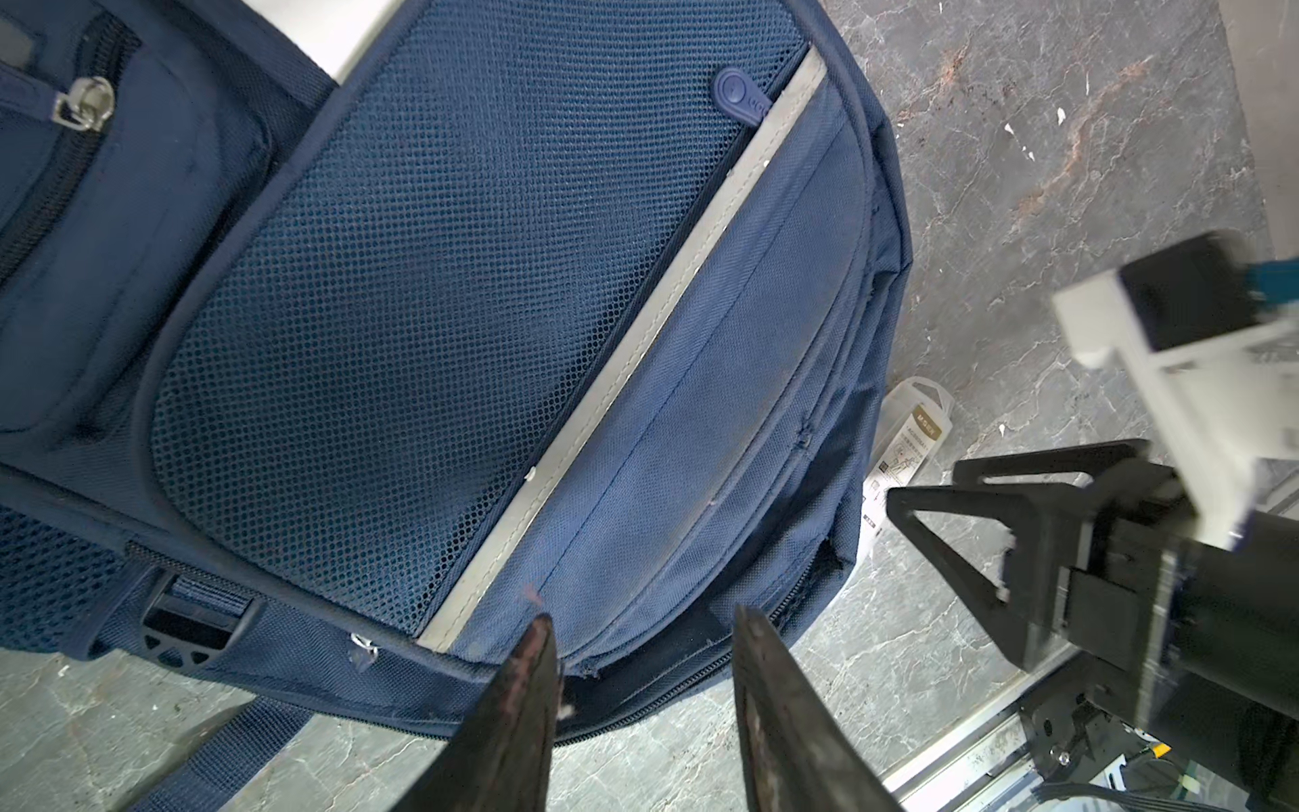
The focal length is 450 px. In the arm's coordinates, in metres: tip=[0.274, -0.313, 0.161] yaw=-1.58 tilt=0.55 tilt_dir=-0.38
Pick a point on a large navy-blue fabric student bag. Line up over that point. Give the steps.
Large navy-blue fabric student bag: at (444, 340)
Where the gripper would land: (603, 553)
Error right in the picture ≈ -0.052 m
Error up in the picture ≈ 0.067 m
Picture right, in the arm's axes = (cos(yaw), sin(yaw)) = (cos(-1.58), sin(-1.58)) = (-0.009, -1.000)
Picture up, in the arm's axes = (-sin(yaw), cos(yaw)) = (1.000, -0.009)
Move = error right * picture right + error up * picture up = -0.052 * (-0.009, -1.000) + 0.067 * (1.000, -0.009) = (0.067, 0.051) m
Goal = tip + move = (0.274, -0.313) + (0.067, 0.051) = (0.341, -0.262) m
Length of the move = sqrt(0.067^2 + 0.051^2) = 0.084 m
Lined up before moving (within 0.02 m)? 0.084 >= 0.02, so no
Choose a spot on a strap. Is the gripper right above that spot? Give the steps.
Strap: at (232, 756)
Where the gripper would land: (603, 553)
Error right in the picture ≈ -0.156 m
Error up in the picture ≈ -0.098 m
Picture right, in the arm's axes = (cos(yaw), sin(yaw)) = (cos(-1.58), sin(-1.58)) = (-0.009, -1.000)
Picture up, in the arm's axes = (-sin(yaw), cos(yaw)) = (1.000, -0.009)
Move = error right * picture right + error up * picture up = -0.156 * (-0.009, -1.000) + (-0.098) * (1.000, -0.009) = (-0.097, 0.157) m
Goal = tip + move = (0.274, -0.313) + (-0.097, 0.157) = (0.177, -0.156) m
Length of the move = sqrt((-0.097)^2 + 0.157^2) = 0.185 m
Lined up (within 0.02 m)? 0.185 >= 0.02, so no
